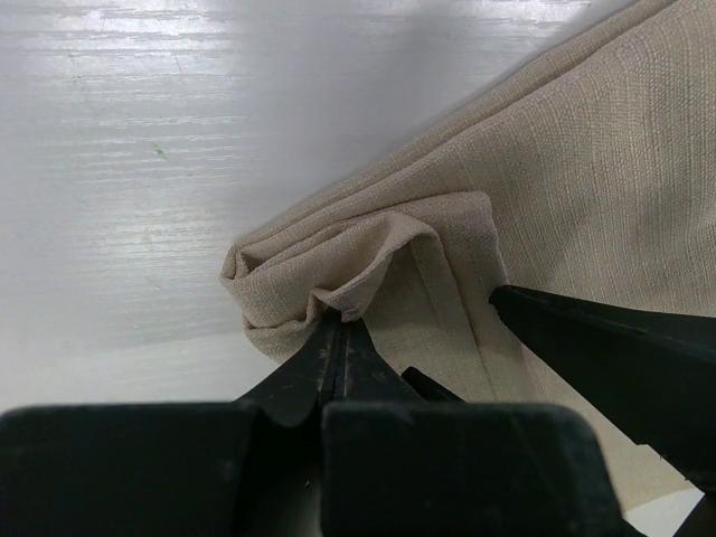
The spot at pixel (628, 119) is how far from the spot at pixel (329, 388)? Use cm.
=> About 11.8 centimeters
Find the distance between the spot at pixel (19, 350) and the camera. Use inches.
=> About 5.7 inches
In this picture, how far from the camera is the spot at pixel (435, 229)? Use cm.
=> About 13.3 centimeters
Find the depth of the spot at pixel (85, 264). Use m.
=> About 0.135 meters
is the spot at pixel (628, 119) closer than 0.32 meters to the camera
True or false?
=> True
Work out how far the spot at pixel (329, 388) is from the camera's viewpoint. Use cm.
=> About 8.5 centimeters
